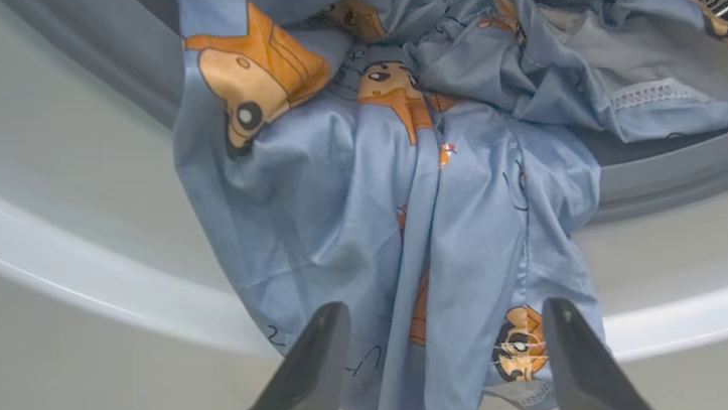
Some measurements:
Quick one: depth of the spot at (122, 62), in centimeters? 14.2cm
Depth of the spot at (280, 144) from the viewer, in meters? 0.147m
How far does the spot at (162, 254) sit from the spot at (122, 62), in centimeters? 8.1cm
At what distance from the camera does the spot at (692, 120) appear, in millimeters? 157mm
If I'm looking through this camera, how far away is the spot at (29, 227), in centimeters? 18.5cm
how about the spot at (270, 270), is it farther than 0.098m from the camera Yes
